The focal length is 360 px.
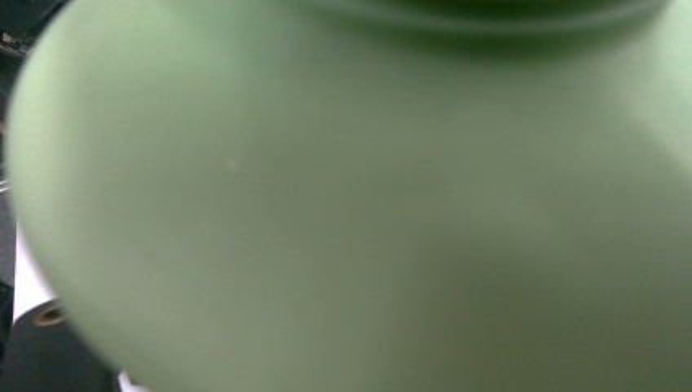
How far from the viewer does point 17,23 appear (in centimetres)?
22.6
